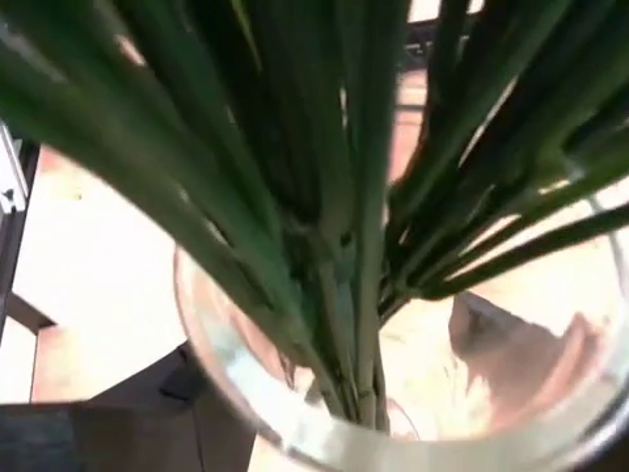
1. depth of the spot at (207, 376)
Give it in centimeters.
About 6.6 centimeters
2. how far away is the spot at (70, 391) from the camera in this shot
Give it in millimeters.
About 195 millimeters
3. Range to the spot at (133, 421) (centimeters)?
About 4.4 centimeters
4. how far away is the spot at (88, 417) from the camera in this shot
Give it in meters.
About 0.037 meters
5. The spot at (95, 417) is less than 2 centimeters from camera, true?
Nope
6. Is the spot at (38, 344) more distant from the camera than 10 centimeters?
Yep
